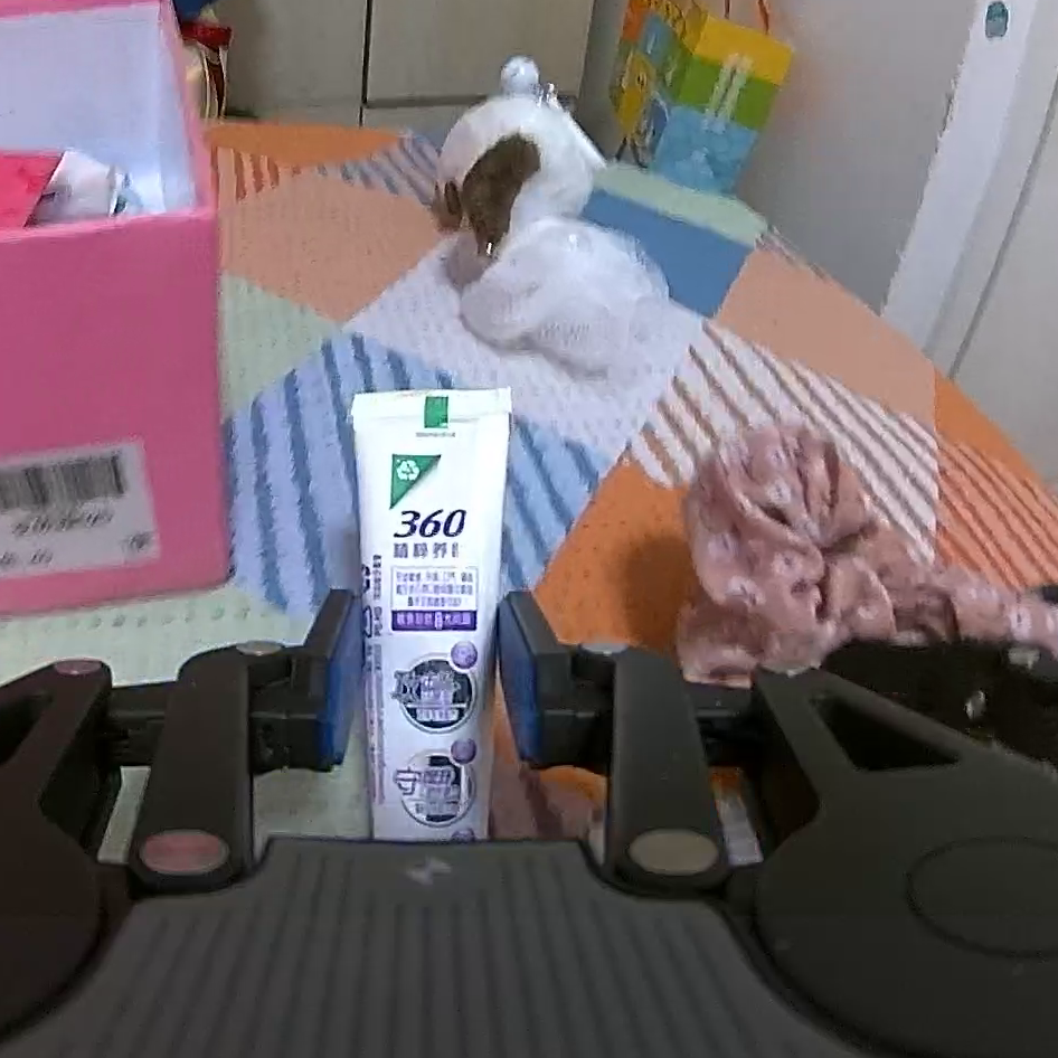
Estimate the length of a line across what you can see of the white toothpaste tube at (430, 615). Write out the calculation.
Physical size ≈ 2.2 cm
Opposite edges: (365, 615), (494, 615)
Size in the image = 494 − 365 = 129 px
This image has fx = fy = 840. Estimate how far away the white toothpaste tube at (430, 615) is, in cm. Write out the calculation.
Depth = focal length × physical size ÷ size in the image = 840 × 2.2 ÷ 129 = 14.3 cm
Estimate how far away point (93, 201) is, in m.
0.314
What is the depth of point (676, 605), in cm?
23.2
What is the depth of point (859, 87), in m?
0.688
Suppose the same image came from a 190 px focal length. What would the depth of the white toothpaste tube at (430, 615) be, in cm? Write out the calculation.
Depth = focal length × physical size ÷ size in the image = 190 × 2.2 ÷ 129 = 3.2 cm
